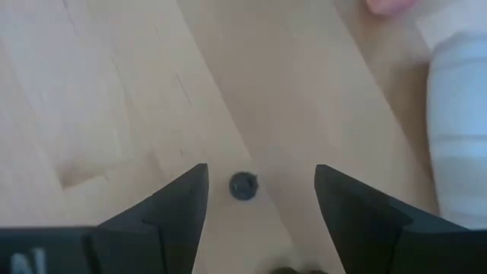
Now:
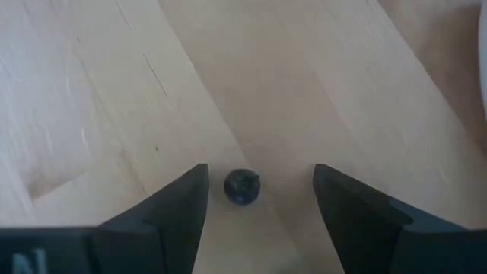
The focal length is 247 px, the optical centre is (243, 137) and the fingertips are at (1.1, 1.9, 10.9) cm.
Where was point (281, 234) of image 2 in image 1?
[277, 225]
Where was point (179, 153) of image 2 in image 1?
[199, 156]
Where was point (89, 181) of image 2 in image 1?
[119, 175]
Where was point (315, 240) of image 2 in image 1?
[306, 231]
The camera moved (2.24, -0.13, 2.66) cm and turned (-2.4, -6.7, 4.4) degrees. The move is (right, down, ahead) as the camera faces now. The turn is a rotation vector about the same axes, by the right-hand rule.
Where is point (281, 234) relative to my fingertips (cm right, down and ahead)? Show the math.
Same point in image 1: (277, 225)
Lens distortion: small
With the camera's turn undone = (277, 225) rotated by (2.4, 6.7, -4.4) degrees = (313, 212)
Disparity in x = 313 − 281 = 32 px
Pixels from centre = 313 − 243 = 70 px
Depth = (focal length × move right − pixels from centre × move ahead) ÷ disparity = (247 × 2.24 − 70 × 2.66) ÷ 32 = (553.28 − 186.2) ÷ 32 = 367.08 ÷ 32 = 11.5 cm
Right of the camera = (x − centre x) × depth ÷ focal length = (281 − 243) × 11.5 ÷ 247 = 1.8 cm
Down from the camera = (y − centre y) × depth ÷ focal length = (234 − 137) × 11.5 ÷ 247 = 4.5 cm
From the fingertips = (right, down, depth) − fingertips = (1.8, 4.5, 11.5) − (1.1, 1.9, 10.9) = (0.7, 2.6, 0.6) cm
Between the fingers? no
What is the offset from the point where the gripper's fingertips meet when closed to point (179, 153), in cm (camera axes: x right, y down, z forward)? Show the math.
Same point in image 1: (199, 156)
Lens distortion: small
With the camera's turn undone = (199, 156) rotated by (2.4, 6.7, -4.4) degrees = (230, 148)
Disparity in x = 230 − 179 = 51 px
Pixels from centre = 230 − 243 = -13 px
Depth = (focal length × move right − pixels from centre × move ahead) ÷ disparity = (247 × 2.24 − (-13) × 2.66) ÷ 51 = (553.28 − (-34.58)) ÷ 51 = 587.86 ÷ 51 = 11.5 cm
Right of the camera = (x − centre x) × depth ÷ focal length = (179 − 243) × 11.5 ÷ 247 = -3.0 cm
Down from the camera = (y − centre y) × depth ÷ focal length = (153 − 137) × 11.5 ÷ 247 = 0.7 cm
From the fingertips = (right, down, depth) − fingertips = (-3.0, 0.7, 11.5) − (1.1, 1.9, 10.9) = (-4.1, -1.2, 0.6) cm
Between the fingers? maybe
